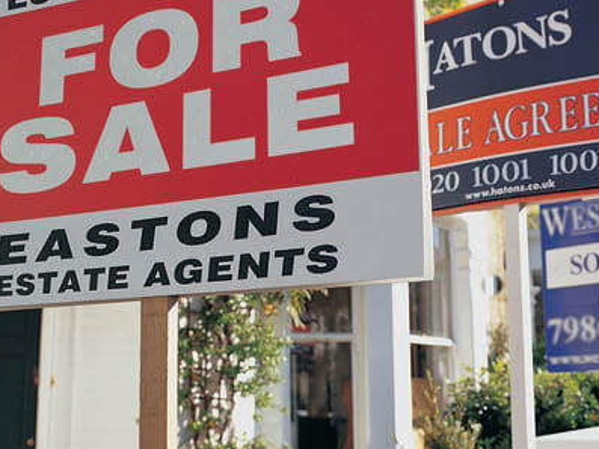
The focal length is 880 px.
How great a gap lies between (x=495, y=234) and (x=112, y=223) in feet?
25.4

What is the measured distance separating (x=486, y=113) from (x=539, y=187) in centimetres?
42

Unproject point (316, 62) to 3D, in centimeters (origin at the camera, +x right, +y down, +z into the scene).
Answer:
(4, -39, 210)

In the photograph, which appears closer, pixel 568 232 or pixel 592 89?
pixel 592 89

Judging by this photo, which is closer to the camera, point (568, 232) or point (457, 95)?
point (457, 95)

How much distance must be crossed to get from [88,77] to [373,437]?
5138mm

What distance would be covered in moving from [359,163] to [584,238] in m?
3.34

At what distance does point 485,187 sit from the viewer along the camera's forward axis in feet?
12.0

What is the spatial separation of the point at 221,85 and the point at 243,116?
0.12 meters

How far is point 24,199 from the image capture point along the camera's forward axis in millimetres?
2348

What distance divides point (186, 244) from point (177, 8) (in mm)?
645

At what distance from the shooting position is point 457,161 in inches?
148

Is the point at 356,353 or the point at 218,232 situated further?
the point at 356,353

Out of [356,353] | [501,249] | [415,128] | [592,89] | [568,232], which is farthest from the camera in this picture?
[501,249]

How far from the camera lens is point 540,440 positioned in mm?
3959

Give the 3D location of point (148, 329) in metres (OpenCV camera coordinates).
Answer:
(-0.37, 0.26, 2.21)

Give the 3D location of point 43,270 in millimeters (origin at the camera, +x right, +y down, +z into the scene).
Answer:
(-645, 116, 2275)

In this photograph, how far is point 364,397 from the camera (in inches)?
281

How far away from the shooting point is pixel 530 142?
356cm

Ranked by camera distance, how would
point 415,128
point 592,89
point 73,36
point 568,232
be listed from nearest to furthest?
point 415,128 < point 73,36 < point 592,89 < point 568,232

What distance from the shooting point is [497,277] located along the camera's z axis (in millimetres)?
9301

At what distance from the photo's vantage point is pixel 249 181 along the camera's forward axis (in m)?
2.11

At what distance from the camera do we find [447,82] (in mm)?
3893
